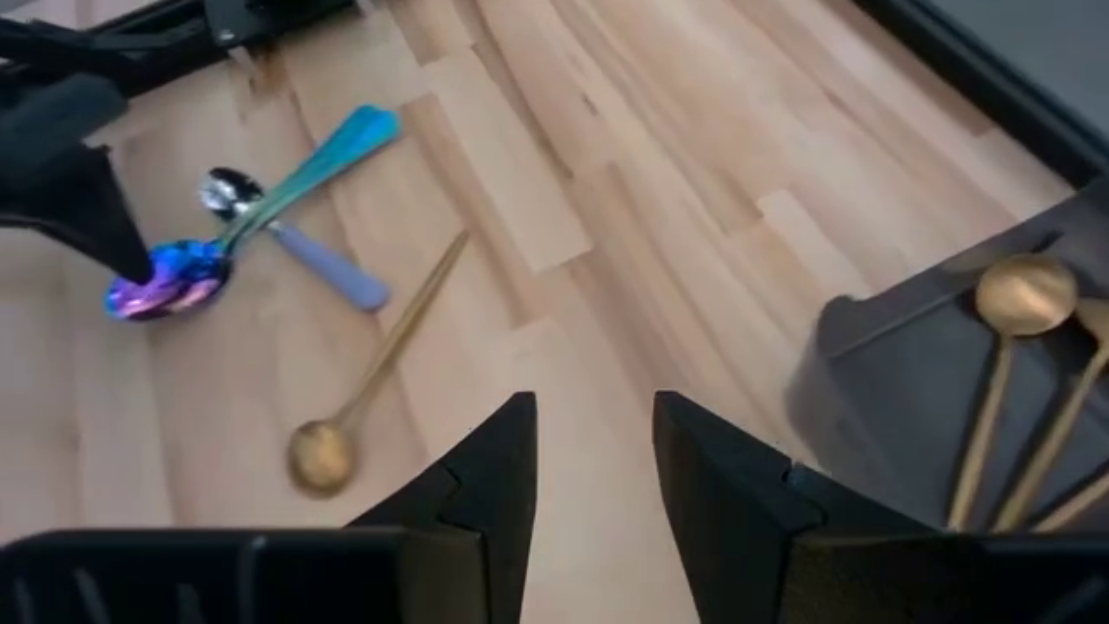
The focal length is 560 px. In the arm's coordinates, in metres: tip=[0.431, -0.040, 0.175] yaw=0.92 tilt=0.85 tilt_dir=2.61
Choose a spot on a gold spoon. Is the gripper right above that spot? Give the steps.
Gold spoon: at (321, 456)
Where the gripper would land: (626, 527)
Offset right in the picture ≈ -0.154 m
Offset up in the picture ≈ 0.035 m
Picture right, in the arm's axes = (cos(yaw), sin(yaw)) = (cos(0.92), sin(0.92)) = (0.606, 0.796)
Picture up, in the arm's axes = (-sin(yaw), cos(yaw)) = (-0.796, 0.606)
Move = offset right × picture right + offset up × picture up = -0.154 × (0.606, 0.796) + 0.035 × (-0.796, 0.606) = (-0.121, -0.101) m
Target = tip + move = (0.431, -0.040) + (-0.121, -0.101) = (0.310, -0.141) m
Length of the move = √((-0.121)² + (-0.101)²) = 0.158 m
Lined up (within 0.02 m)? 0.158 ≥ 0.02, so no
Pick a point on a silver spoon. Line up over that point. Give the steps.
Silver spoon: at (233, 191)
Where the gripper would land: (626, 527)
Offset right in the picture ≈ -0.246 m
Offset up in the picture ≈ 0.210 m
Picture right, in the arm's axes = (cos(yaw), sin(yaw)) = (cos(0.92), sin(0.92)) = (0.606, 0.796)
Picture up, in the arm's axes = (-sin(yaw), cos(yaw)) = (-0.796, 0.606)
Move = offset right × picture right + offset up × picture up = -0.246 × (0.606, 0.796) + 0.210 × (-0.796, 0.606) = (-0.316, -0.069) m
Target = tip + move = (0.431, -0.040) + (-0.316, -0.069) = (0.115, -0.109) m
Length of the move = √((-0.316)² + (-0.069)²) = 0.323 m
Lined up before the move (within 0.02 m)? 0.323 ≥ 0.02, so no
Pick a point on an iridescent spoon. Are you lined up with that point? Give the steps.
Iridescent spoon: at (194, 262)
Where the gripper would land: (626, 527)
Offset right in the picture ≈ -0.251 m
Offset up in the picture ≈ 0.152 m
Picture right, in the arm's axes = (cos(yaw), sin(yaw)) = (cos(0.92), sin(0.92)) = (0.606, 0.796)
Picture up, in the arm's axes = (-sin(yaw), cos(yaw)) = (-0.796, 0.606)
Move = offset right × picture right + offset up × picture up = -0.251 × (0.606, 0.796) + 0.152 × (-0.796, 0.606) = (-0.273, -0.108) m
Target = tip + move = (0.431, -0.040) + (-0.273, -0.108) = (0.158, -0.148) m
Length of the move = √((-0.273)² + (-0.108)²) = 0.294 m
Lined up (within 0.02 m)? 0.294 ≥ 0.02, so no
